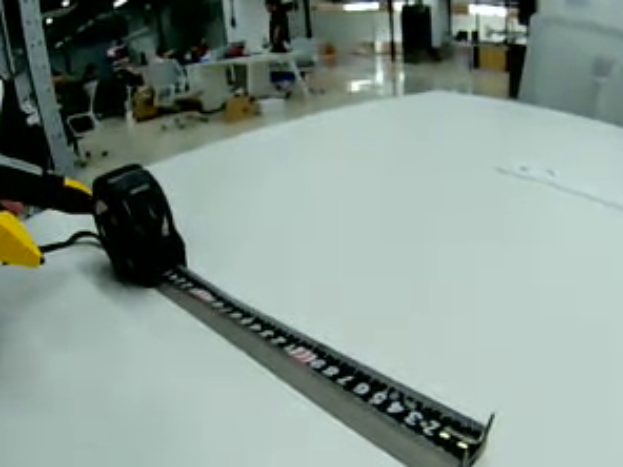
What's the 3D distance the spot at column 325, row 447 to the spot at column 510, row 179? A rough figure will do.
Just about 383 mm.
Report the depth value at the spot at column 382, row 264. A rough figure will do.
Roughly 322 mm from the viewpoint.
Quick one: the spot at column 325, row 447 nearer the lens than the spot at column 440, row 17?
yes
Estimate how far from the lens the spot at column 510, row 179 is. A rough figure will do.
Maybe 455 mm.
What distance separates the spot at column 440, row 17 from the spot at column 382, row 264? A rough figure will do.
I get 6321 mm.
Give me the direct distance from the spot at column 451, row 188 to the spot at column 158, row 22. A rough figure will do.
Estimated: 6401 mm.
